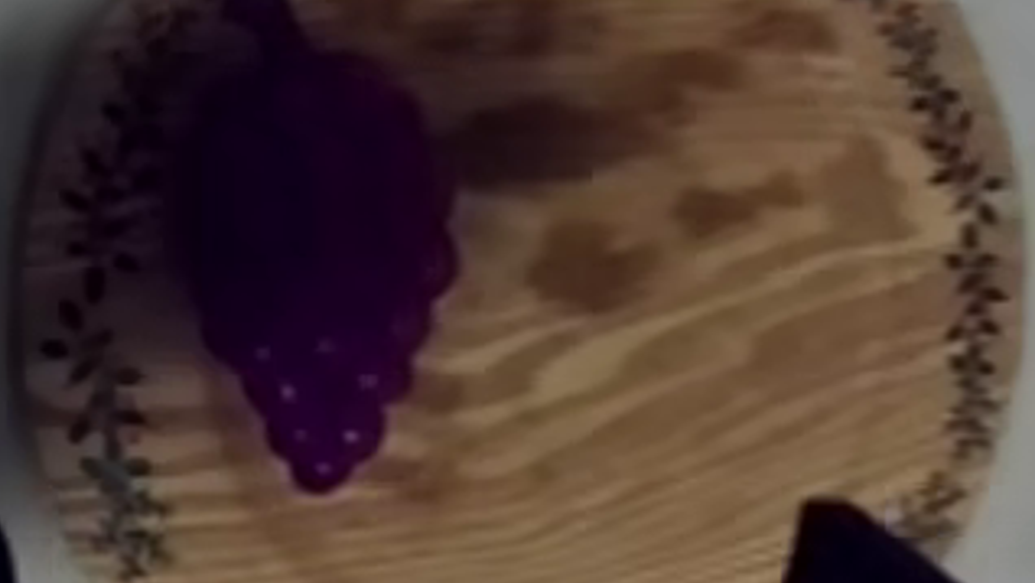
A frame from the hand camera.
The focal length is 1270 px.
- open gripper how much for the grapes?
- Around 7.1 cm
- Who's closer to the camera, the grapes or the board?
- The grapes
